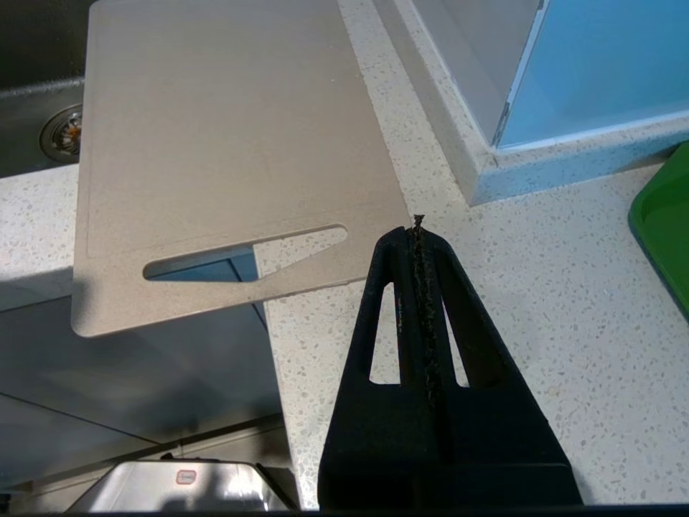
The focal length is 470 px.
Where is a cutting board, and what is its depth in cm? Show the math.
Position in the image: (237, 160)
Edges: (80, 168), (392, 168)
Size in the image = 392 − 80 = 312 px
True size ≈ 26.3 cm
Distance = focal length × true size / size in the image = 470 × 26.3 / 312 = 39.6 cm
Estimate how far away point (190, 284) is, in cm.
33.6
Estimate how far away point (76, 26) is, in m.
0.667
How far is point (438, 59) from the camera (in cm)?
37.6
